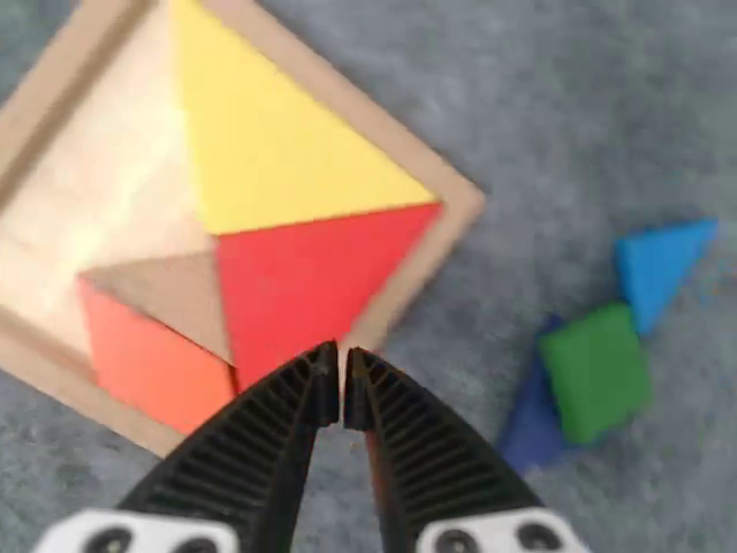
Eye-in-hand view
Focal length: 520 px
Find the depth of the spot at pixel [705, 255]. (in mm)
~186 millimeters.

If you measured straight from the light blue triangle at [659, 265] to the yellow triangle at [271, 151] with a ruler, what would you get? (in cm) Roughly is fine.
~13 centimeters.

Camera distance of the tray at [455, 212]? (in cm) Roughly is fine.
~16 centimeters.

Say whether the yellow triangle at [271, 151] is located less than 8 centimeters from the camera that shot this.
No.

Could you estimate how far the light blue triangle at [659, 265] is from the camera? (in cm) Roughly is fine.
~17 centimeters.

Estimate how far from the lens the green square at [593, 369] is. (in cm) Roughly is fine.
~17 centimeters.

